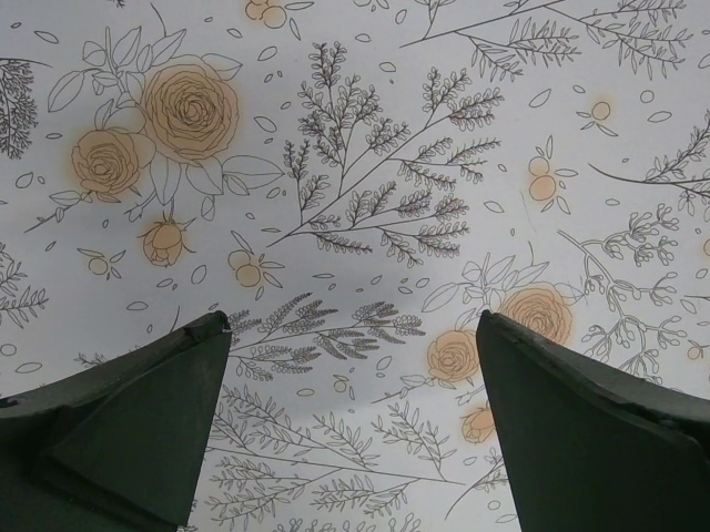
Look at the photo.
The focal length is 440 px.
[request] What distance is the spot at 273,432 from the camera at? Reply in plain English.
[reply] Close to 20.6 cm.
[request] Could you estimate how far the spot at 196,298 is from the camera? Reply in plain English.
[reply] Maybe 19.1 cm.
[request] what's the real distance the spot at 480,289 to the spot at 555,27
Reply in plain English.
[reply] Roughly 11.8 cm in a straight line.
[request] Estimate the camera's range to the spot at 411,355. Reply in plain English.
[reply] The camera is 20.5 cm from the spot at 411,355.
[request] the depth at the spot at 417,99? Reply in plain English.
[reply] Estimated at 18.4 cm.
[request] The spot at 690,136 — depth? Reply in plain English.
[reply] Around 19.9 cm.
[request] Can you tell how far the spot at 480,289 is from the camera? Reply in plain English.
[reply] The spot at 480,289 sits about 20.3 cm away.
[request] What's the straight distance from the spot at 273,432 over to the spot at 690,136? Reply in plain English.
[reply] Close to 23.8 cm.
